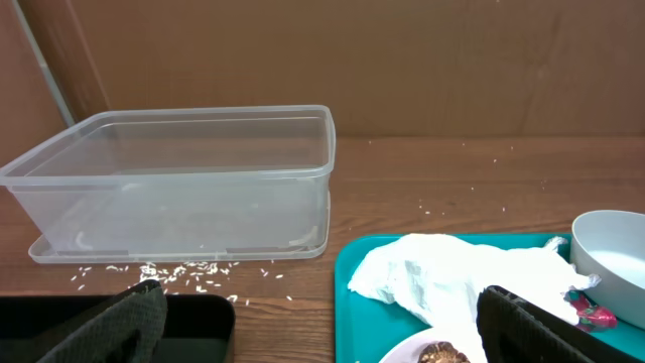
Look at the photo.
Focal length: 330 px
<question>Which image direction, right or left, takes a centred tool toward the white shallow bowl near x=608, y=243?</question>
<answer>right</answer>
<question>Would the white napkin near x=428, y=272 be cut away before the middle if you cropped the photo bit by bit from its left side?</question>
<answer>no</answer>
